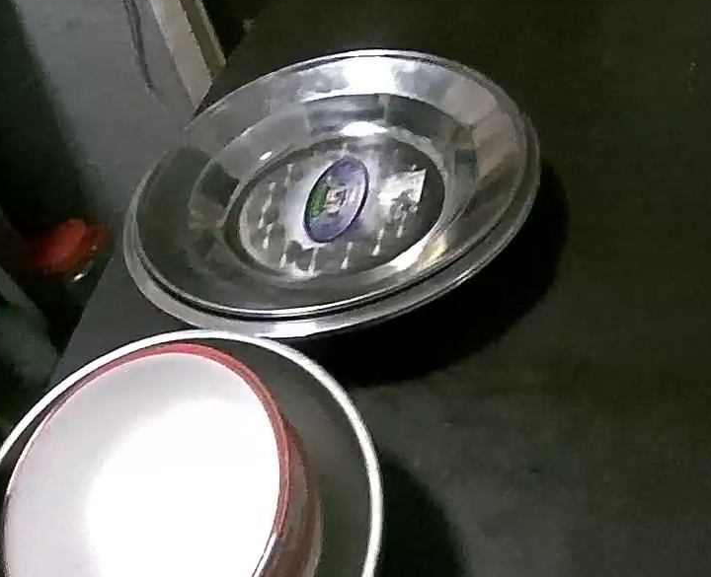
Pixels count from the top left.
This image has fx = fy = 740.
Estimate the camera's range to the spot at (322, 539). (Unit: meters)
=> 0.149 meters
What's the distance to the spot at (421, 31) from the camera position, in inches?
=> 15.9 inches
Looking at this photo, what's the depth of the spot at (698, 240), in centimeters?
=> 26.4 centimeters
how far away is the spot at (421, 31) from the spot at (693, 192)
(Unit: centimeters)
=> 19.1 centimeters
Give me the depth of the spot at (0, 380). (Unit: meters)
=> 1.262 meters
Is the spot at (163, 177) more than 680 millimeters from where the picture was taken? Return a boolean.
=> false
